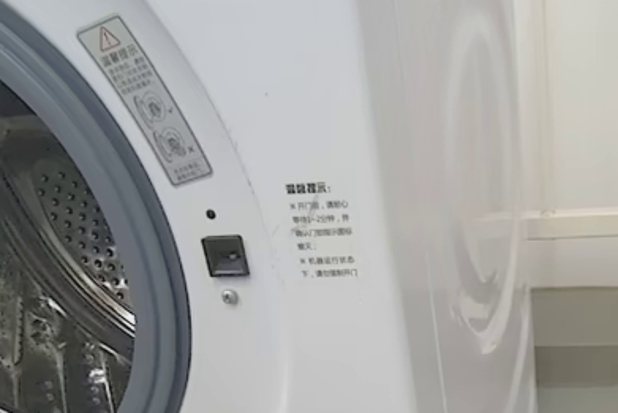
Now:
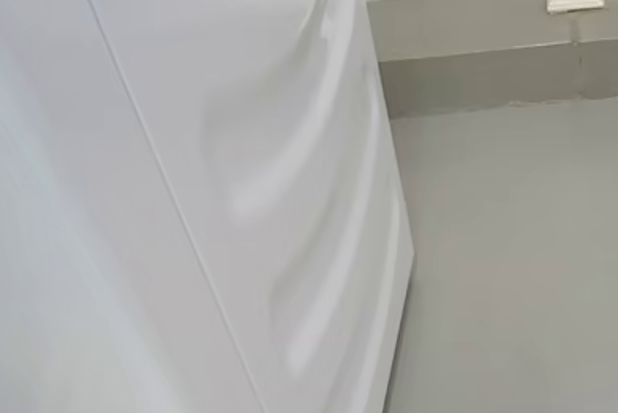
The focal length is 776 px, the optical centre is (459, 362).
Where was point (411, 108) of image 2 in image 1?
[546, 380]
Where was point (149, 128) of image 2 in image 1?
out of view
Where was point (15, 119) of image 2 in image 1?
out of view
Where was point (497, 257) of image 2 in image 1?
out of view
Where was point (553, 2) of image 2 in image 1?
out of view
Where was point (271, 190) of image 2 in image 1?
out of view
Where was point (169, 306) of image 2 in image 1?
out of view
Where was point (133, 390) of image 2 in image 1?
out of view
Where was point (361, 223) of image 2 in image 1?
out of view
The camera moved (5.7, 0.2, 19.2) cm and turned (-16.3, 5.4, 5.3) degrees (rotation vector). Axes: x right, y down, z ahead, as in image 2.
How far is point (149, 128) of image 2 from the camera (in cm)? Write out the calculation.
Match in image 1: out of view, so can't triangulate
Depth ≈ 26.2 cm
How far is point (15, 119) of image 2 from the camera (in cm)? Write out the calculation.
Match in image 1: out of view, so can't triangulate
Depth ≈ 20.9 cm
